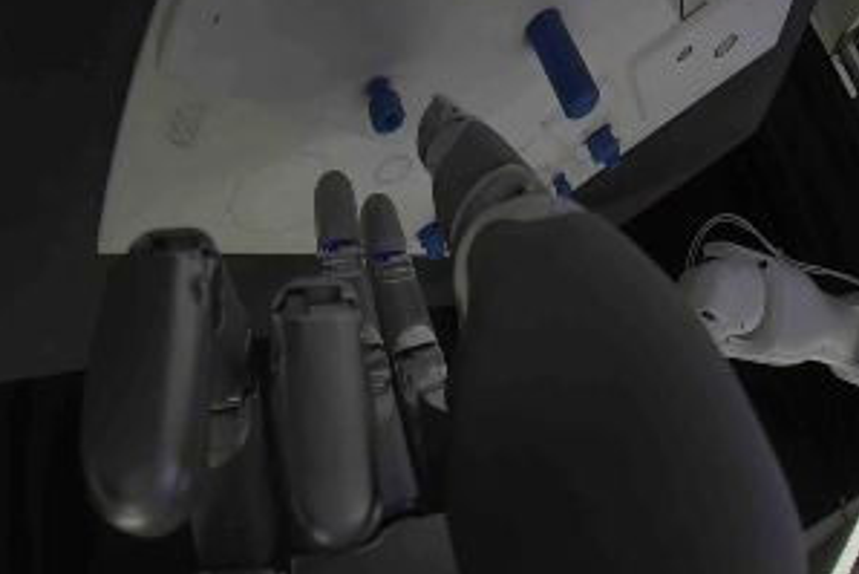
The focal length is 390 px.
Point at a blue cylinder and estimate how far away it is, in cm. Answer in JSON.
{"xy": [563, 64], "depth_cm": 14.6}
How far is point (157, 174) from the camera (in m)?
0.123
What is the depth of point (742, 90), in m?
0.384
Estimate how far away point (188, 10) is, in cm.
7.5
